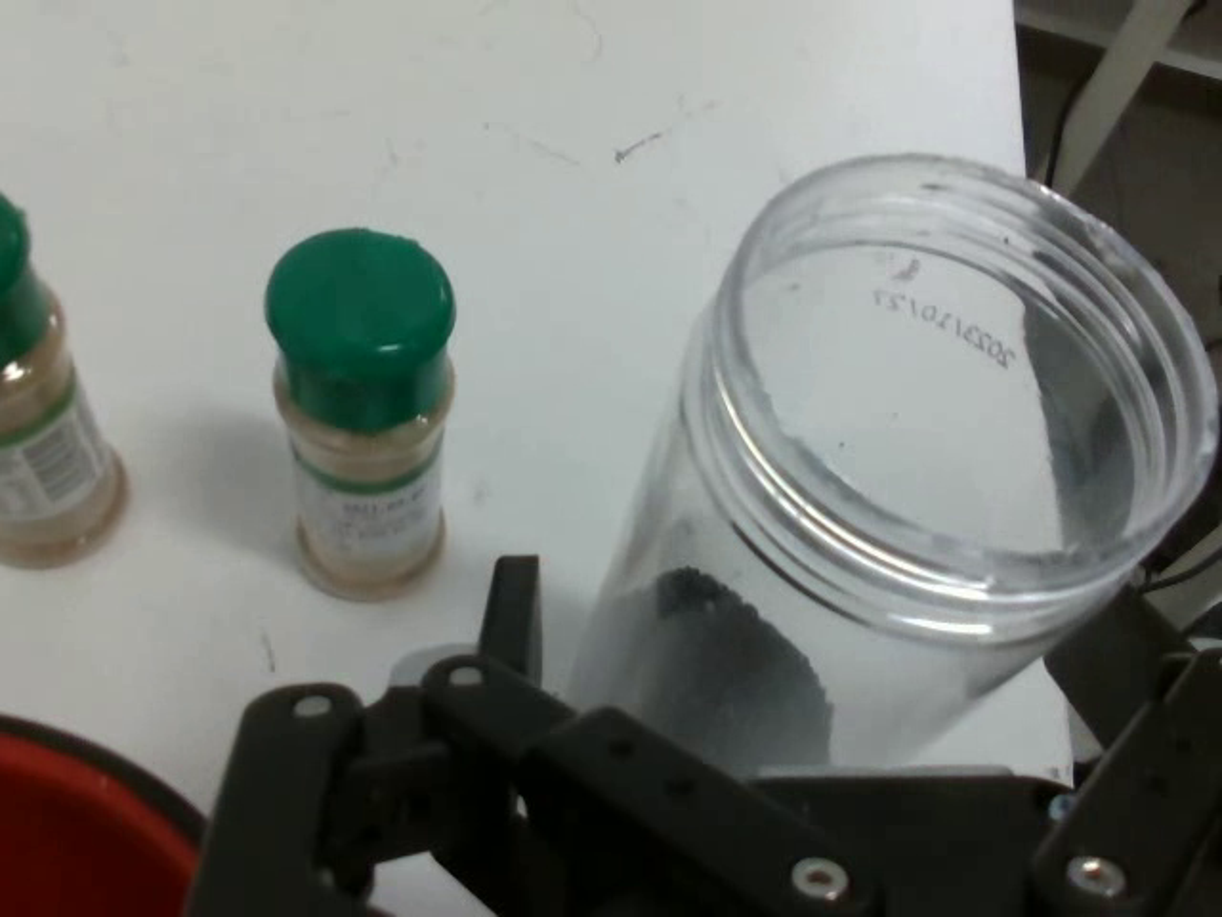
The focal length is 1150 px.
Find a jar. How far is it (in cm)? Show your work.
Pixel: (358, 297)
Edges: (281, 414), (447, 414)
Span in the image = 447 - 281 = 166 px
Real span ~ 3.4 cm
Depth = focal length * real span / span in the image = 1150 * 3.4 / 166 = 23.6 cm
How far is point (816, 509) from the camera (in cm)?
13.3
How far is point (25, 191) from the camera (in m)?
0.35
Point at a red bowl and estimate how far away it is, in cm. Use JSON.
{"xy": [100, 841], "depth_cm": 21.4}
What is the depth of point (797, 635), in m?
0.15
